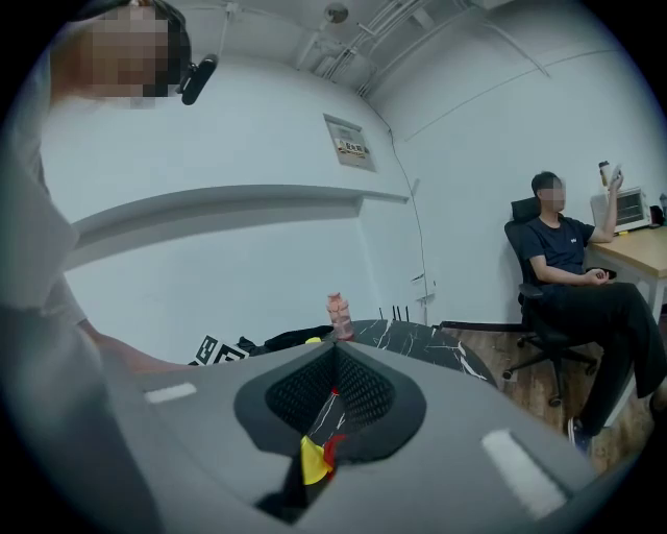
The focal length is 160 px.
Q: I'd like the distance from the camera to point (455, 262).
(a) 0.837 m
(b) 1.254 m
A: (b) 1.254 m
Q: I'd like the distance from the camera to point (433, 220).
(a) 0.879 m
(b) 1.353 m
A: (b) 1.353 m
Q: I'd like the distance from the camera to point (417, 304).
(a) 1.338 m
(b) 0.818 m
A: (a) 1.338 m
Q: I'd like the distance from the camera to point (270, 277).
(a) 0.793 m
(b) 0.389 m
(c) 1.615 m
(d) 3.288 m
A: (a) 0.793 m
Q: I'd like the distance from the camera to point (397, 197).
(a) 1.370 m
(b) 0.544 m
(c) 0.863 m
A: (a) 1.370 m
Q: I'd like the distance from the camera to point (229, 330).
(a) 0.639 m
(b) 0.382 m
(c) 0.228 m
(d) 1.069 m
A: (a) 0.639 m
